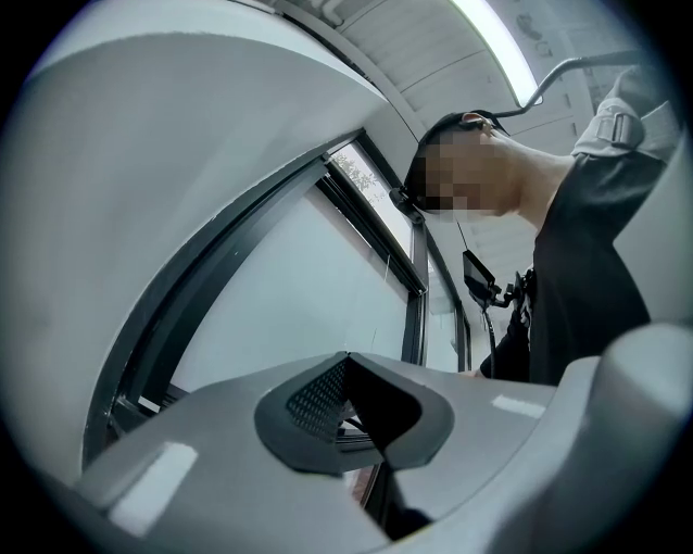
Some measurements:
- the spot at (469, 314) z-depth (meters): 2.62
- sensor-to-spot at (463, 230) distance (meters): 1.59
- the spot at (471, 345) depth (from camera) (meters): 2.58
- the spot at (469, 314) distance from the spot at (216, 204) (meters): 3.59
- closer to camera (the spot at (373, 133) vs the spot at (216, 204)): spot at (216, 204)
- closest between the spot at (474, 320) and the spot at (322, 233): spot at (322, 233)
